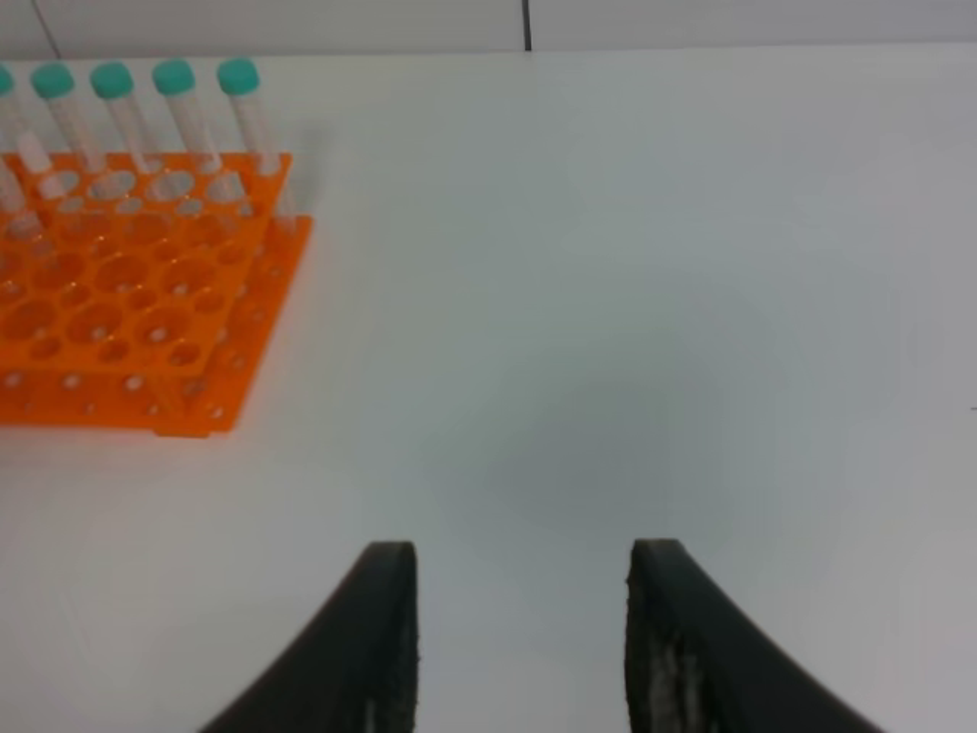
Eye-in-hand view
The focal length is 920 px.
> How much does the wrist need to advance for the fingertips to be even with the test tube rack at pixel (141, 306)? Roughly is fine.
Approx. 34 cm
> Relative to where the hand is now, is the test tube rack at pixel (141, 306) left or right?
Left
